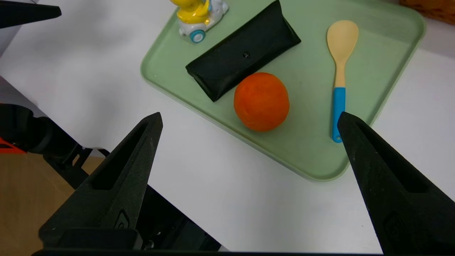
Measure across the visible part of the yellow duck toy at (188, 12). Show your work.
Actual size ≈ 5.1 cm
Edges: (177, 12), (208, 12)
Size in pixels = 208 - 177 = 31 px
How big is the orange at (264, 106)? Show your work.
Actual size ≈ 7.3 cm
Edges: (246, 78), (277, 125)
Size in pixels = √((277 - 246)² + (125 - 78)²) = 56 px
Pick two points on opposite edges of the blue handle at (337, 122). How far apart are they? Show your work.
Actual size ≈ 7.5 cm
Edges: (337, 142), (339, 87)
Size in pixels = √((339 - 337)² + (142 - 87)²) = 55 px
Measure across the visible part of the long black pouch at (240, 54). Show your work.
Actual size ≈ 16.3 cm
Edges: (198, 83), (287, 22)
Size in pixels = √((287 - 198)² + (83 - 22)²) = 108 px
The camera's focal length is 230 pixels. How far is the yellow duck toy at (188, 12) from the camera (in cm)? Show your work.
Distance from the camera = focal length · actual size / size in pixels = 230 · 5.1 / 31 = 37.8 cm
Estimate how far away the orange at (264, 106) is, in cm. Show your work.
Distance from the camera = focal length · actual size / size in pixels = 230 · 7.3 / 56 = 30.0 cm
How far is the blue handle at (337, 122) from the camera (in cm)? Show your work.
Distance from the camera = focal length · actual size / size in pixels = 230 · 7.5 / 55 = 31.4 cm
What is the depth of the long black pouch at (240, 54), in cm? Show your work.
Distance from the camera = focal length · actual size / size in pixels = 230 · 16.3 / 108 = 34.7 cm
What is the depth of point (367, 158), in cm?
9.1
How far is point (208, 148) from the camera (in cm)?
36.2
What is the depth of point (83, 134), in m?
0.446
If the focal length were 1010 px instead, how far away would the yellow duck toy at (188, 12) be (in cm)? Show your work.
Distance from the camera = focal length · actual size / size in pixels = 1010 · 5.1 / 31 = 166.2 cm
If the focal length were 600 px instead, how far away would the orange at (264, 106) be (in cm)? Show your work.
Distance from the camera = focal length · actual size / size in pixels = 600 · 7.3 / 56 = 78.2 cm
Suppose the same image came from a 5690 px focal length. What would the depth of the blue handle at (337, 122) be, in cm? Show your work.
Distance from the camera = focal length · actual size / size in pixels = 5690 · 7.5 / 55 = 775.9 cm
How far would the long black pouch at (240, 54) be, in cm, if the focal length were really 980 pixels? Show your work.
Distance from the camera = focal length · actual size / size in pixels = 980 · 16.3 / 108 = 147.9 cm
